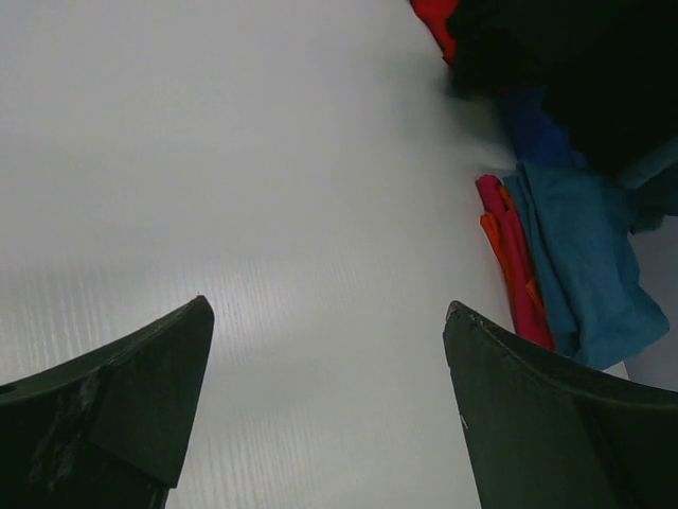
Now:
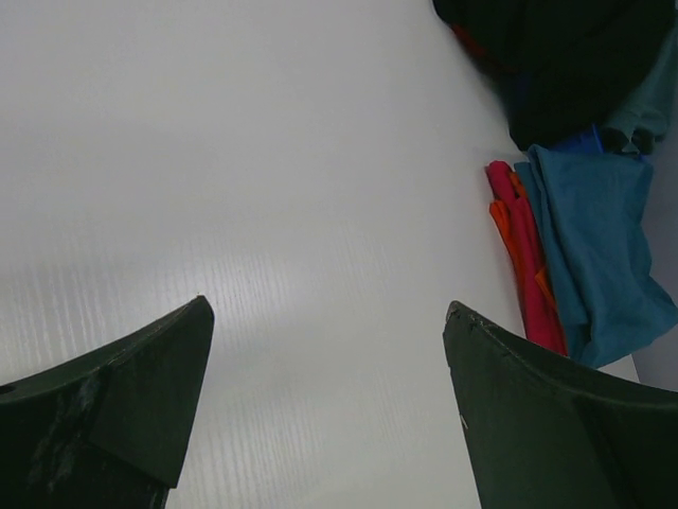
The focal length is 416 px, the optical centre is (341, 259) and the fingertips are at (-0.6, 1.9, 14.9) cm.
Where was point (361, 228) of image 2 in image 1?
[355, 239]
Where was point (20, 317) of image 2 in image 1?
[30, 319]
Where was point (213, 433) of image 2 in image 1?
[211, 434]
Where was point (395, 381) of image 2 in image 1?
[392, 386]
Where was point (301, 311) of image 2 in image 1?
[297, 317]
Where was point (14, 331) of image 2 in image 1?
[24, 333]
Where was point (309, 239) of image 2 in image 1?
[305, 248]
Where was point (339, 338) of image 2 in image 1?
[335, 344]
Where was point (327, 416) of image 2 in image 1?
[323, 419]
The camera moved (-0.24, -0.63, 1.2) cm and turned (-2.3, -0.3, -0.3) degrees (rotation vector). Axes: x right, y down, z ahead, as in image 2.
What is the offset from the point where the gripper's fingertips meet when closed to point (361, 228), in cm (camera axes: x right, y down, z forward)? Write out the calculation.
Same point in image 1: (355, 239)
Lens distortion: small
With the camera's turn undone = (355, 239) rotated by (2.3, 0.3, 0.3) degrees = (357, 222)
Parallax in y = 222 - 228 = -6 px, too small to triangulate
Depth by eye ≈ 33.4 cm
Right of the camera = (x - centre x) × depth / focal length = (361 - 341) × 33.4 / 416 = 1.6 cm
Down from the camera = (y - centre y) × depth / focal length = (228 - 259) × 33.4 / 416 = -2.5 cm
From the fingertips = (right, down, depth) - fingertips = (1.6, -2.5, 33.4) - (-0.6, 1.9, 14.9) = (2.2, -4.4, 18.5) cm
Between the fingers? no
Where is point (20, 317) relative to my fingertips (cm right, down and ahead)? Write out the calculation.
Same point in image 1: (30, 319)
Lens distortion: small
With the camera's turn undone = (30, 319) rotated by (2.3, 0.3, 0.3) degrees = (35, 300)
Parallax in y = 300 - 317 = -17 px
Pixels from centre = 300 - 259 = 41 px
Depth = (focal length × move down - pixels from centre × move ahead) / parallax = (416 × (-0.63) - 41 × 1.2) / (-17) = (-262.08 - 49.2) / (-17) = -311.28 / (-17) = 18.3 cm
Right of the camera ≈ -14.3 cm
Down from the camera ≈ 2.6 cm
From the fingertips = (right, down, depth) - fingertips = (-14.3, 2.6, 18.3) - (-0.6, 1.9, 14.9) = (-13.7, 0.7, 3.4) cm
Between the fingers? no
